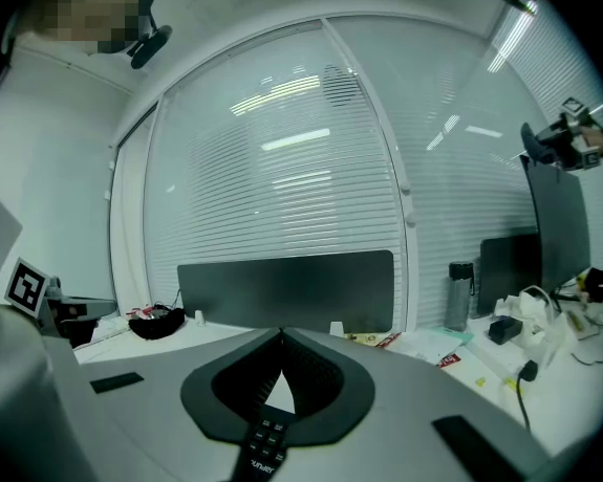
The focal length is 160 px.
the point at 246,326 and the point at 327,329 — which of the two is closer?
the point at 327,329

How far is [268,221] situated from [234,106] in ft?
2.013

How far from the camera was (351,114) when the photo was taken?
18.59 inches

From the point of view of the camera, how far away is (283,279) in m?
0.454

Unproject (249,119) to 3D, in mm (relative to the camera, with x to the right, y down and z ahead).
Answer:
(-211, -518, 567)

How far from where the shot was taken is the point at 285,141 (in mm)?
525

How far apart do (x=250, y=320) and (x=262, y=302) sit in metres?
0.088

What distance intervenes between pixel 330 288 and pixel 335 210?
23.1 cm

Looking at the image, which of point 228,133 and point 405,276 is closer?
point 405,276

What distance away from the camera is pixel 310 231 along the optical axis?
489mm

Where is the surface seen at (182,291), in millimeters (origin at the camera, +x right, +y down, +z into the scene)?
(-506, 215, 555)

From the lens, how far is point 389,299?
39.1cm

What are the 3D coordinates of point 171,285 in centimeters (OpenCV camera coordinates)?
(-64.7, 21.7, 62.8)

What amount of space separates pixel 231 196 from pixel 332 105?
1.679 feet

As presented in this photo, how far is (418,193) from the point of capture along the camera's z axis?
0.411 m

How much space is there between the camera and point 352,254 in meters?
0.415

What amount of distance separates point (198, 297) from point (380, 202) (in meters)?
0.725

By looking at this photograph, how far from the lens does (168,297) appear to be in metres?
0.631

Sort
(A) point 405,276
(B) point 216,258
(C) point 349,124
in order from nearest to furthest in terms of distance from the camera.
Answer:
(A) point 405,276 → (C) point 349,124 → (B) point 216,258

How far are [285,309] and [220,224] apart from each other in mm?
398

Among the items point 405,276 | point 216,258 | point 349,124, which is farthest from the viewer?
point 216,258

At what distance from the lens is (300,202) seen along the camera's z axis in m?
0.501

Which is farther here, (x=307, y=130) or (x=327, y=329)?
(x=307, y=130)
